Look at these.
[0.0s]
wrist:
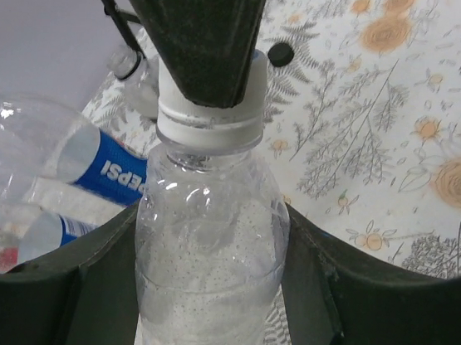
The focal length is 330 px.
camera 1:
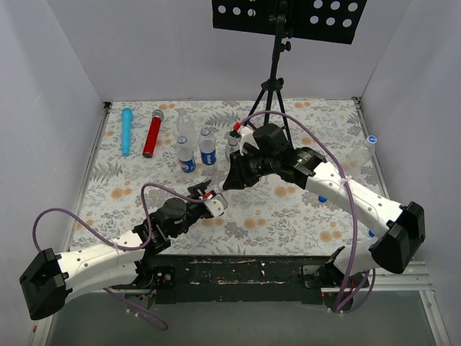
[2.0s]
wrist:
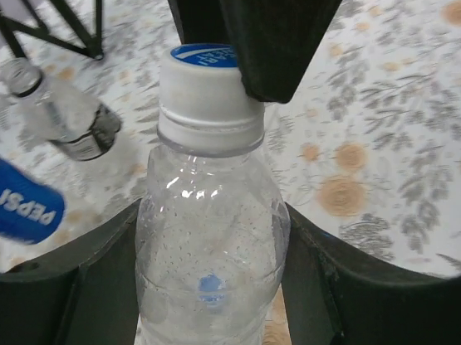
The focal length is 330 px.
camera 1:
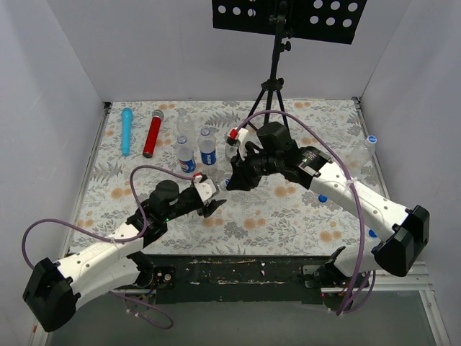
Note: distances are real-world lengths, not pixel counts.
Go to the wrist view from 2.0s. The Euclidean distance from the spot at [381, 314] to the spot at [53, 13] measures 25.7 inches.
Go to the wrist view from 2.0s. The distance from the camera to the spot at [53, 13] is 21.1 inches.
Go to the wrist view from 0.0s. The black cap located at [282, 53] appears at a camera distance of 14.9 inches.
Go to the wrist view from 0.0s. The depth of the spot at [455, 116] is 10.4 inches.
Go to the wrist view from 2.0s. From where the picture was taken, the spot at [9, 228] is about 9.4 inches away.
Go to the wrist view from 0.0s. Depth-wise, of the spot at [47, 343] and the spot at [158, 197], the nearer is the spot at [47, 343].
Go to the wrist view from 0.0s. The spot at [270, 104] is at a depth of 14.6 inches.
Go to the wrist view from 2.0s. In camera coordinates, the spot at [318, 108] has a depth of 13.9 inches.
